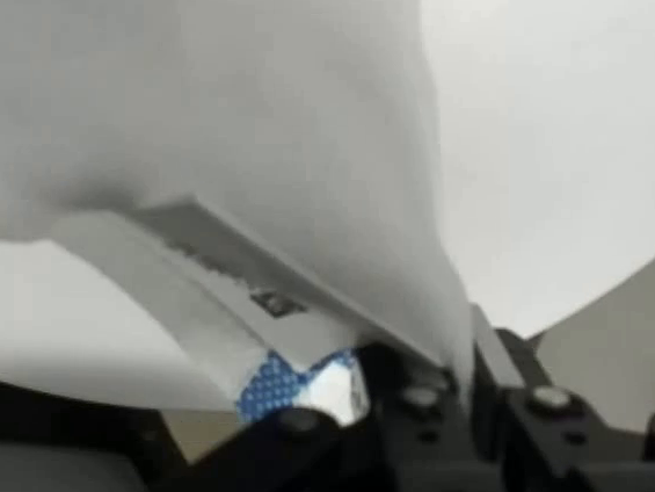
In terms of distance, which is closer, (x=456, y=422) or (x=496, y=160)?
(x=456, y=422)

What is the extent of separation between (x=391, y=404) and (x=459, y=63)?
0.34 meters

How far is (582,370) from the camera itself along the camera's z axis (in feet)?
5.35

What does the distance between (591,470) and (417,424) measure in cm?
2.6

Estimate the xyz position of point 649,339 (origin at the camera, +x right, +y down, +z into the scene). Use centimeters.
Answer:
(56.5, 16.5, 153.2)

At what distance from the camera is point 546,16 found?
1.473ft

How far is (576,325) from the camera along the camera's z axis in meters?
1.64

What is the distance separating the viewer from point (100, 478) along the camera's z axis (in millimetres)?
609

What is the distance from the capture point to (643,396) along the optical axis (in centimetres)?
154.0

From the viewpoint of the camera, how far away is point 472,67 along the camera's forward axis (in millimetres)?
446

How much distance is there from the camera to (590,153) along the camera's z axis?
512 mm

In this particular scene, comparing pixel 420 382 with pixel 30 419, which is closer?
pixel 420 382

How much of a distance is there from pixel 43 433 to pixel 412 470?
22.67 inches

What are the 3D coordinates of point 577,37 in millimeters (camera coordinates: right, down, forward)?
(132, -110, 464)

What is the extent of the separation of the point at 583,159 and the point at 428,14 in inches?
6.00

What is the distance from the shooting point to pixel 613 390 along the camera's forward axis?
1583 millimetres

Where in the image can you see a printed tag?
(257, 273)

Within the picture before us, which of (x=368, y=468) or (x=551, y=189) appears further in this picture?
(x=551, y=189)
